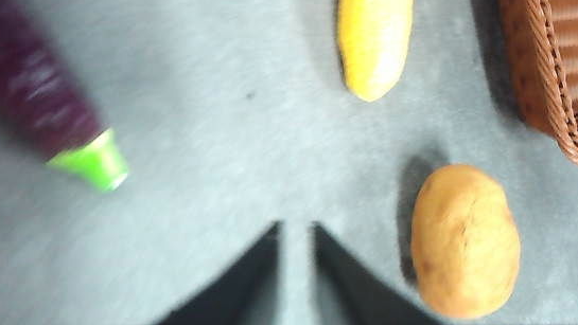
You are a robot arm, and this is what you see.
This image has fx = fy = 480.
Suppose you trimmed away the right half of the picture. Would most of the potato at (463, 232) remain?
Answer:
No
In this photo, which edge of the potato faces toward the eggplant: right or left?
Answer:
Left
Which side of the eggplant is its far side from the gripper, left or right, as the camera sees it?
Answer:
Left
